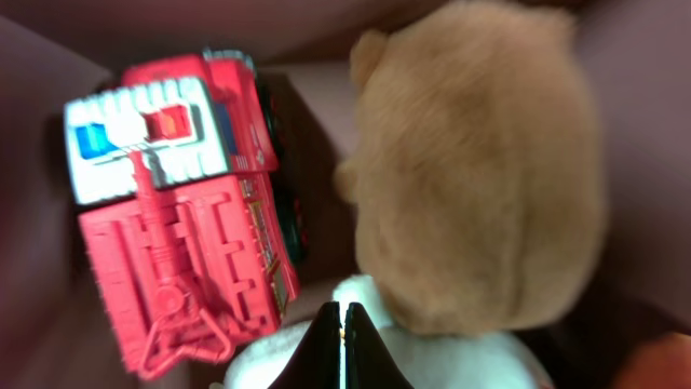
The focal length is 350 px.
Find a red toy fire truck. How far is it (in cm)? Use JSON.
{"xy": [192, 233], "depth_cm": 9.5}
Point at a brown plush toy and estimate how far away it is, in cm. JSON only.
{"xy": [469, 177], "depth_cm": 8.6}
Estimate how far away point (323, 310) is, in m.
0.086
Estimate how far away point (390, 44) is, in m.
0.106
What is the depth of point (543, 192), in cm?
8.3
